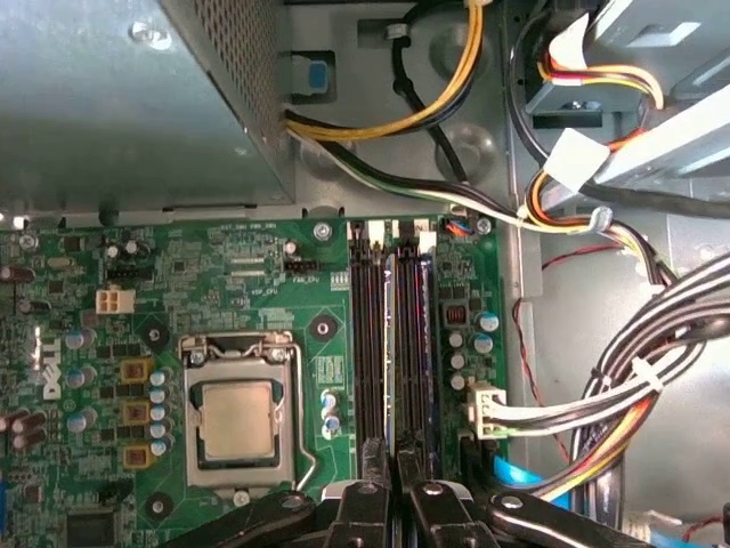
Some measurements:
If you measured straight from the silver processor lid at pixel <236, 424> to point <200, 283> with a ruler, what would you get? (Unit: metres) Approximately 0.064 metres
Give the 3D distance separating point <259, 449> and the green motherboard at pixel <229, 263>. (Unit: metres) Approximately 0.082 metres
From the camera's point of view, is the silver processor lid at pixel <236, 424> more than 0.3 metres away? No
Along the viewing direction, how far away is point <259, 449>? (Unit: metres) Approximately 0.194 metres
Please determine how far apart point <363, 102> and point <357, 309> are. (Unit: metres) Approximately 0.101 metres
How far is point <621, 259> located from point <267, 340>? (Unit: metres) Approximately 0.174 metres
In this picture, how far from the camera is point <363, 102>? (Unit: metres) Approximately 0.219 metres
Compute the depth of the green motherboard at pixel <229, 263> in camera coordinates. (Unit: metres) Approximately 0.204 metres
